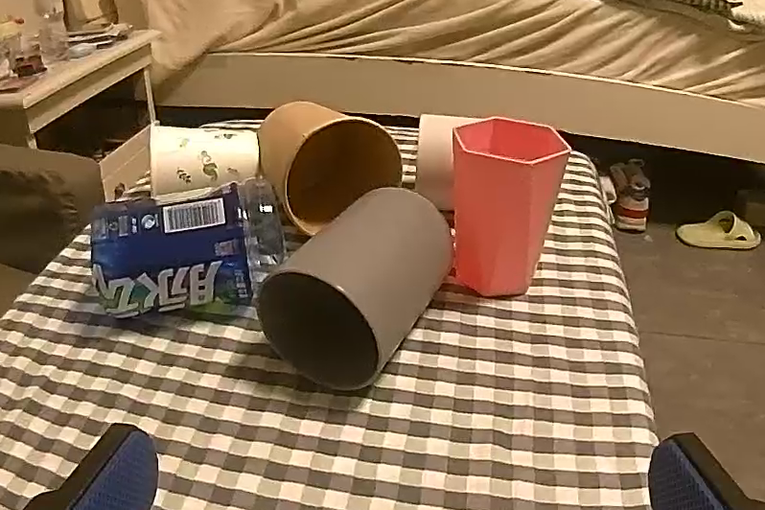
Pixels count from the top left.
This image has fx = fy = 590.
If the brown paper cup at (x=345, y=146) were spun around to face directly toward the pink cup at (x=510, y=164), which side of the picture would it be facing, left or right?
Answer: right
With the camera looking straight north, which compass direction, west or east, leads from the pink cup at (x=510, y=164) toward the brown paper cup at (x=345, y=146)?
Answer: west
To make the brown paper cup at (x=345, y=146) as far from the camera as the grey cup at (x=339, y=306), which way would the brown paper cup at (x=345, y=146) need to move, toward the camera or away from the camera?
Answer: toward the camera
Reading the photo as a north-up map, which of the grey cup at (x=339, y=306) or the brown paper cup at (x=345, y=146) would you reach first when walking in from its southern edge?
Answer: the grey cup
Someone says the grey cup at (x=339, y=306) is nearer to the camera than the brown paper cup at (x=345, y=146). Are they right?
Answer: yes
